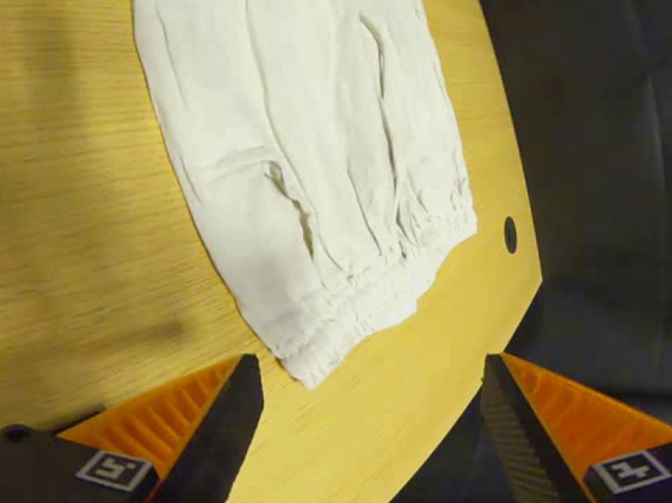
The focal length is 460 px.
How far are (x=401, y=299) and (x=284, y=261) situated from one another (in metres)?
0.132

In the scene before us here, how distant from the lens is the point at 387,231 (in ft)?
1.097

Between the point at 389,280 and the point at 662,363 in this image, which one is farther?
the point at 662,363

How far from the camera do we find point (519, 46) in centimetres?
66.5

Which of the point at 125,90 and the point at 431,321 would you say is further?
the point at 431,321

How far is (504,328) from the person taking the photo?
0.617 m

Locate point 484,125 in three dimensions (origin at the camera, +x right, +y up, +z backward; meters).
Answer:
(0.209, 0.196, -0.580)

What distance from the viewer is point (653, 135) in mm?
574

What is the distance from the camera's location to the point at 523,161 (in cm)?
77.6

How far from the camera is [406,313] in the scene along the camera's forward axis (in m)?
0.353

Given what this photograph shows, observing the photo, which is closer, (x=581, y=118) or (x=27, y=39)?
(x=27, y=39)

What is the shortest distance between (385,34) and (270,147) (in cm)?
20.0

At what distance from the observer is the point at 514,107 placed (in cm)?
73.3

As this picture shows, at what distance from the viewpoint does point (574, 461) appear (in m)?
0.079

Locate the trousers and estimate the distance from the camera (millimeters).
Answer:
(277,2), 233 millimeters

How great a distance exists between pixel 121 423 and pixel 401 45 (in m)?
0.403

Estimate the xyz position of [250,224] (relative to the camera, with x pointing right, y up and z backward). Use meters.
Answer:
(-0.044, 0.015, -0.229)

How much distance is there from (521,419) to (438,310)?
0.333 metres
